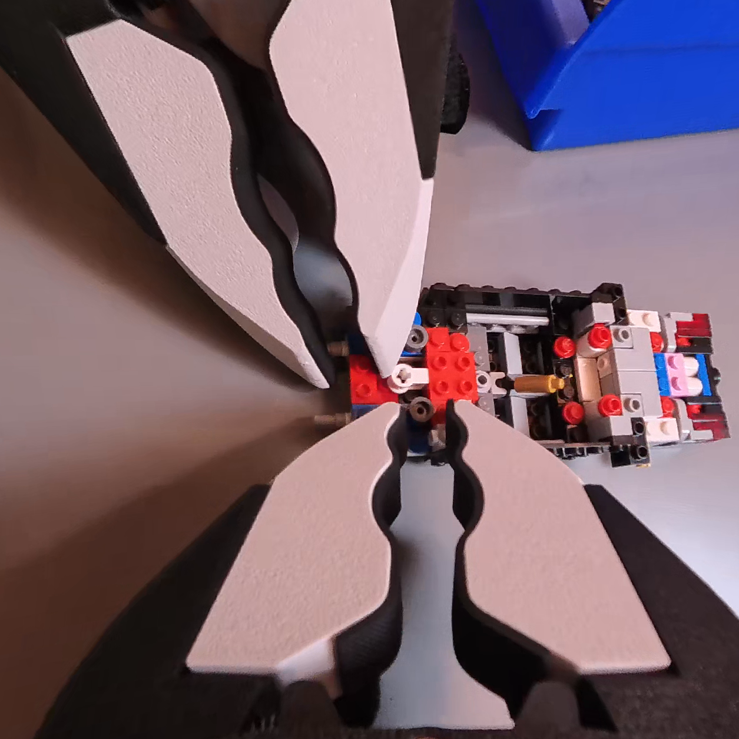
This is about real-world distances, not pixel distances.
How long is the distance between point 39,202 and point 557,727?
0.632ft

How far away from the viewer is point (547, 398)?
0.535 ft

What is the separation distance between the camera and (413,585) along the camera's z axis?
0.470 feet

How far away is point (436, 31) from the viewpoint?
10.6 cm

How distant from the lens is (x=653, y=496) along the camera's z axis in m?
0.17

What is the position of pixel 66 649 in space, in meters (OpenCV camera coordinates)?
(-0.079, 0.075, 0.127)

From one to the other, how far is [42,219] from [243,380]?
0.08 m

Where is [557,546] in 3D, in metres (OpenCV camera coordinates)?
(0.033, 0.030, 0.074)

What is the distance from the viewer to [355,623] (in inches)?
2.53

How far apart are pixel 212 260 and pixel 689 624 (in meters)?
0.13

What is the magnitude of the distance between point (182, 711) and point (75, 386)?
0.12m

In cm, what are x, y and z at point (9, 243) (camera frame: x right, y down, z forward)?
(-10.4, -3.5, 16.2)

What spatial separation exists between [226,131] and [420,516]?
0.379 feet

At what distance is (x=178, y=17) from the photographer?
12.8 centimetres

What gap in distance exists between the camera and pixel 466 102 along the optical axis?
0.20 m

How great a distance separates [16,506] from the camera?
0.453 ft

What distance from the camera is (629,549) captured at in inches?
2.83
